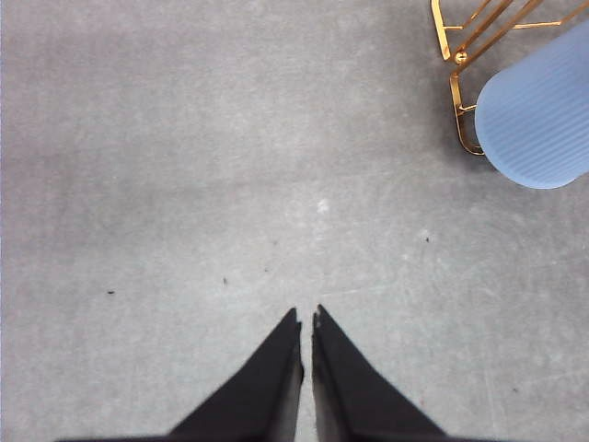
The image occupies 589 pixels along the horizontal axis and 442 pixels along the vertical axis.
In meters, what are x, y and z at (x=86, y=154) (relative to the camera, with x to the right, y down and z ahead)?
(-0.148, -0.044, 0.282)

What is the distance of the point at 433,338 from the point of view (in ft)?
0.975

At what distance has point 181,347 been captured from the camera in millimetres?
276

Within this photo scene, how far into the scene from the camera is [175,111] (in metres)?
0.293

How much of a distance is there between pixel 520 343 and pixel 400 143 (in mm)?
170

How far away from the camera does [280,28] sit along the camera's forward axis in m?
0.309

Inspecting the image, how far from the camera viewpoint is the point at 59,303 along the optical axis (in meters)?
0.269

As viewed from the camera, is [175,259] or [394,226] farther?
[394,226]

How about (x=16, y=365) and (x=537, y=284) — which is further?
(x=537, y=284)

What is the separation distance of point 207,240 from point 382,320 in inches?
5.27

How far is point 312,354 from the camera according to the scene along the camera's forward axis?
113mm

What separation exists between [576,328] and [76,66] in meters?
0.403

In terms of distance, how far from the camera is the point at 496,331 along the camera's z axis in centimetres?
30.4

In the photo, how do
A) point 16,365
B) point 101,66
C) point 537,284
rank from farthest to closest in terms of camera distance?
point 537,284, point 101,66, point 16,365

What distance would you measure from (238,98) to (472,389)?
26.4cm

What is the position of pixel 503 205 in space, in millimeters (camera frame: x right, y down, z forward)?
(148, -11, 315)

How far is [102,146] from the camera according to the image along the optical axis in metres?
0.284

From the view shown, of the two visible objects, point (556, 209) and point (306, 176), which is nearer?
point (306, 176)

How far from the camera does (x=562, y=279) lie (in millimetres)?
314

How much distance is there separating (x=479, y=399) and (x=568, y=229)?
144 mm

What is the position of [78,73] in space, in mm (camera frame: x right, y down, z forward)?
(-156, -101, 287)

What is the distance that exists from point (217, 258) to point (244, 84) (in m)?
0.126

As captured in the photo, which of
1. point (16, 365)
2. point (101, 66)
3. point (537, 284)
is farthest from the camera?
point (537, 284)
